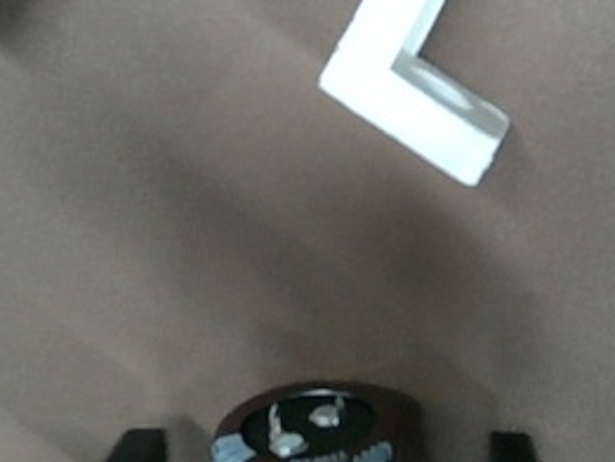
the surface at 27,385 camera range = 0.168 meters.
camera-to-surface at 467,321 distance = 0.154 meters.
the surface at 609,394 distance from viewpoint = 0.155 meters.
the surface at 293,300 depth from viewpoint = 0.157 meters.
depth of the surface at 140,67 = 0.148 meters.
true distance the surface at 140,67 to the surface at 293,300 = 0.046 meters.
